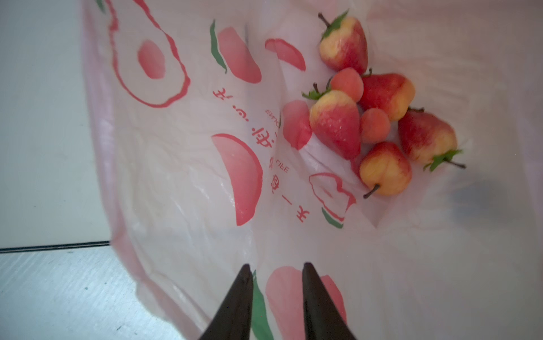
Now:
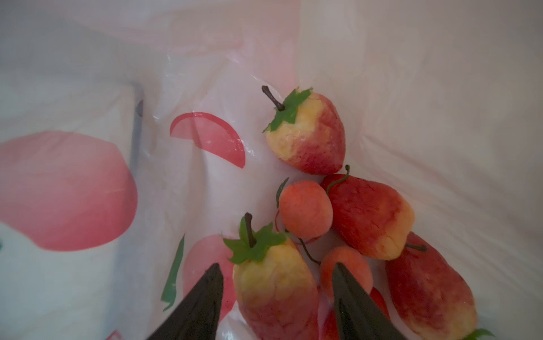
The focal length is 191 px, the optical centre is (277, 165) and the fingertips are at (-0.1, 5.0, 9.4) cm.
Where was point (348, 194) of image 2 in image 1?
[371, 81]
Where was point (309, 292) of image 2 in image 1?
[355, 108]
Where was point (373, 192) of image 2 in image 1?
[387, 77]
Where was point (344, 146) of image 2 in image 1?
[367, 53]
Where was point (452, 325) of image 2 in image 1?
[437, 140]
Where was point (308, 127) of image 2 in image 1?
[347, 31]
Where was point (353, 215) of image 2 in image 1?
[375, 89]
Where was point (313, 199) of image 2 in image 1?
[352, 76]
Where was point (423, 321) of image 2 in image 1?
[420, 144]
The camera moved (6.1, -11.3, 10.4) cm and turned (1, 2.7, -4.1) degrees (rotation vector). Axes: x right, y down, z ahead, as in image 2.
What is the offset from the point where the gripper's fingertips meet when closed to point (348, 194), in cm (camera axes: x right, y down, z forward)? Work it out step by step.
Same point in image 1: (371, 81)
Lens distortion: small, but non-square pixels can throw off triangulation
Depth by eye ≈ 14.9 cm
Right of the camera ≈ 5.5 cm
Down from the camera ≈ 2.1 cm
Offset = (right, down, depth) - fingertips = (5.5, 2.1, 14.9) - (-0.1, 5.0, 9.4) = (5.6, -2.9, 5.5) cm
Would closing now pinch that exact spot? no
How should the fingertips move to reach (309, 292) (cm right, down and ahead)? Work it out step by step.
Same point in image 1: (355, 108)
Lens distortion: small, but non-square pixels can throw off triangulation
Depth by eye ≈ 10.3 cm
Right of the camera ≈ 1.7 cm
Down from the camera ≈ 6.4 cm
Offset = (right, down, depth) - fingertips = (1.7, 6.4, 10.3) - (-0.1, 5.0, 9.4) = (1.8, 1.4, 0.9) cm
Would closing now pinch that exact spot? maybe
